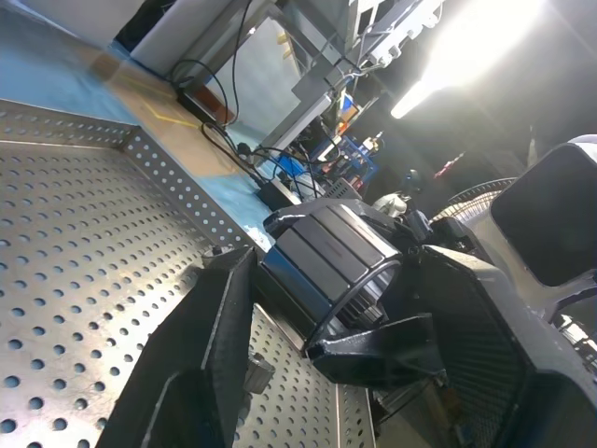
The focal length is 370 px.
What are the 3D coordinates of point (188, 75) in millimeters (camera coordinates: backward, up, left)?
(-1011, 419, 300)

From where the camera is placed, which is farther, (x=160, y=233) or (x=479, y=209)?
(x=160, y=233)

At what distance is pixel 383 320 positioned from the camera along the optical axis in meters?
0.116

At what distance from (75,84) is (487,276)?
56.0cm

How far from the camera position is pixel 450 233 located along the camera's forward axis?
15.8cm

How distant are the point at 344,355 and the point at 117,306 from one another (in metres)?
0.195

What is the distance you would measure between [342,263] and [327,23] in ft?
3.157

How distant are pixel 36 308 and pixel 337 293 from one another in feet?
0.608

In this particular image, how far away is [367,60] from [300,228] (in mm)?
1037

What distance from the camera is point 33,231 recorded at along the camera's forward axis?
0.769 ft

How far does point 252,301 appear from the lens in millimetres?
99

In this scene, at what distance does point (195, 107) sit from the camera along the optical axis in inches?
37.90

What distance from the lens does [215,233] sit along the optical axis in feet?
1.459

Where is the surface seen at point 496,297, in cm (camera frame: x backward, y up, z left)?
(-7.1, -1.4, -3.9)

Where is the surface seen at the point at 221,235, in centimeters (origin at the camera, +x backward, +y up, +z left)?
(-44.5, -1.3, 9.1)

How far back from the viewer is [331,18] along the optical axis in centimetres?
85.8

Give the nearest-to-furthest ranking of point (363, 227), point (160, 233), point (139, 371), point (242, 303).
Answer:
point (139, 371) < point (242, 303) < point (363, 227) < point (160, 233)

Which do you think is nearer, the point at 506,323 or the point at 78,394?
the point at 506,323

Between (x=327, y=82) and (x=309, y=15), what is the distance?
16.8cm

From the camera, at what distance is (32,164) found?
0.284 m

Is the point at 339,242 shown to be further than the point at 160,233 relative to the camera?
No

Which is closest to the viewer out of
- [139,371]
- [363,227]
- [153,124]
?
[139,371]

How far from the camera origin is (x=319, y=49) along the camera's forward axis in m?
1.051
